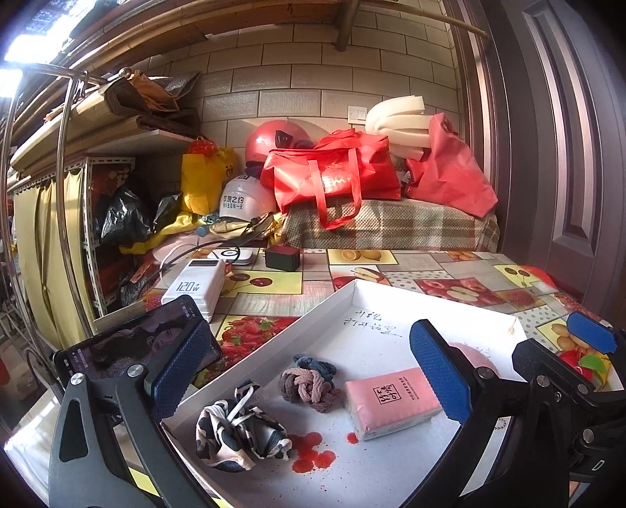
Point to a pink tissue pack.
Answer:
[391, 403]

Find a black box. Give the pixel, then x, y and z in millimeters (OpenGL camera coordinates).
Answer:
[283,258], at (-53, -4, -476)

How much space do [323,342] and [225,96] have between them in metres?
1.107

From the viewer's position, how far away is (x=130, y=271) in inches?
33.20

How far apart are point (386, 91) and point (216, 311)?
3.589 ft

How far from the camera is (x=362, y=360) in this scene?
0.768 ft

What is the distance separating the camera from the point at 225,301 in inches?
13.78

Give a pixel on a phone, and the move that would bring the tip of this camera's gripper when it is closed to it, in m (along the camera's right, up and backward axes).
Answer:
(133, 352), offset (-0.147, -0.046, -0.020)

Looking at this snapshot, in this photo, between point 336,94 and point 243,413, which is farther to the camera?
point 336,94

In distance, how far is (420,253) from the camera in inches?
22.66

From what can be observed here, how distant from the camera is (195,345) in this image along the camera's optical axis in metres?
0.091

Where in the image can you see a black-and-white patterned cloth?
[239, 438]

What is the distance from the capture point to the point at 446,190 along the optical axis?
645mm

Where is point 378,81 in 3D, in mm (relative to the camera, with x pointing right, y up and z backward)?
(311, 790, -847)

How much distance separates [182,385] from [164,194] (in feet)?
2.991

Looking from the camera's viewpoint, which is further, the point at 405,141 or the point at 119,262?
the point at 119,262

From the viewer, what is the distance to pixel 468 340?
0.814ft

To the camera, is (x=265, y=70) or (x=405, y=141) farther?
(x=265, y=70)

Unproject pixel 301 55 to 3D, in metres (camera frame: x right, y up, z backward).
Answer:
(-0.035, 0.916, -0.816)

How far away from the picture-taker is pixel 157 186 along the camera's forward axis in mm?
907

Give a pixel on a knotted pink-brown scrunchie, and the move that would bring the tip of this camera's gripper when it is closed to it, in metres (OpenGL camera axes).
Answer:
(309,391), offset (0.000, -0.066, -0.030)

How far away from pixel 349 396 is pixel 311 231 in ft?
1.932

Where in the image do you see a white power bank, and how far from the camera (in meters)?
(196,287), 0.301 meters
